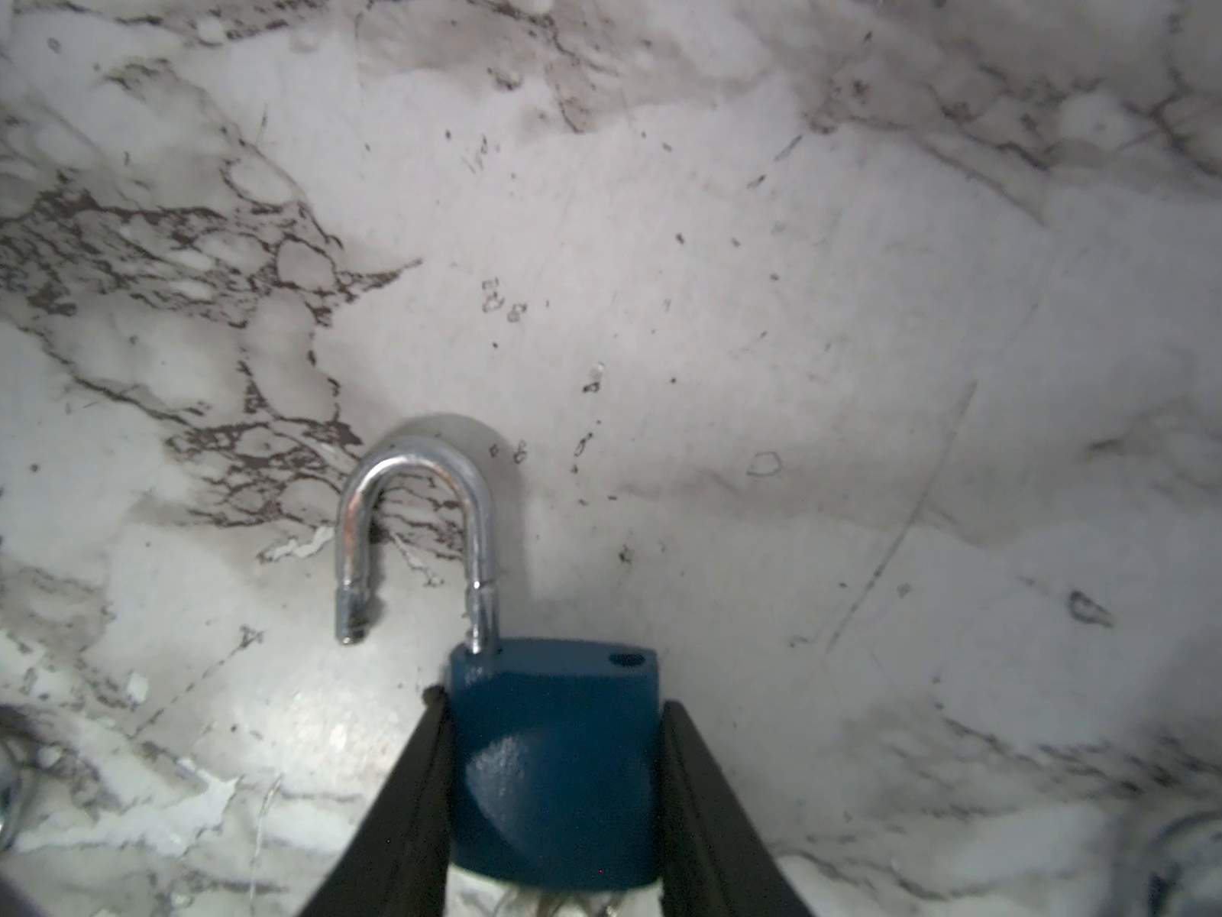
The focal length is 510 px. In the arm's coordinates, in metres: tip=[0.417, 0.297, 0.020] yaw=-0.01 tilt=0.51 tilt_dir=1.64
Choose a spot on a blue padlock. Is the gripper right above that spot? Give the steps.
Blue padlock: pixel (552, 800)
Going straight down, the gripper lands at: (558, 732)
Error right in the image ≈ -0.001 m
Error up in the image ≈ -0.003 m
Image right, in the arm's axes = (cos(yaw), sin(yaw)) = (cos(-0.01), sin(-0.01)) = (1.000, -0.010)
Image up, in the arm's axes = (-sin(yaw), cos(yaw)) = (0.010, 1.000)
Move = error right × image right + error up × image up = -0.001 × (1.000, -0.010) + (-0.003) × (0.010, 1.000) = (-0.001, -0.003) m
New position = tip + move = (0.417, 0.297) + (-0.001, -0.003) = (0.416, 0.294) m
Length of the move = √((-0.001)² + (-0.003)²) = 0.003 m
Lined up (within 0.02 m)? 0.003 < 0.02, so yes
